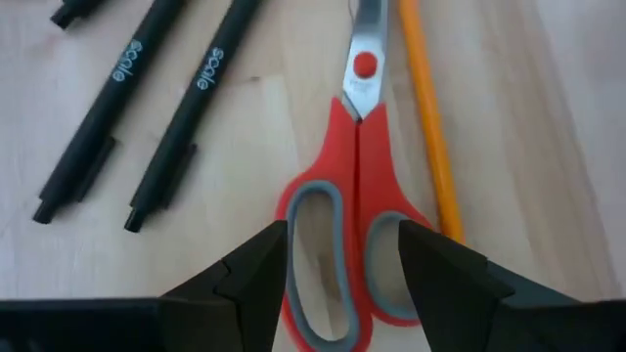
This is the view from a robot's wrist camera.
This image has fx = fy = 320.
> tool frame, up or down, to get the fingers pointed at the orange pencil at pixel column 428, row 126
up
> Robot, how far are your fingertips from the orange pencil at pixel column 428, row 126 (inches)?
approximately 2.5 in
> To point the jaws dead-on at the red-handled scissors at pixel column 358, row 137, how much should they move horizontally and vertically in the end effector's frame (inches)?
right by 0.3 in, then up by 1.0 in
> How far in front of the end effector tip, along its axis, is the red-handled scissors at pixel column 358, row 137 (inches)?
approximately 1.3 in
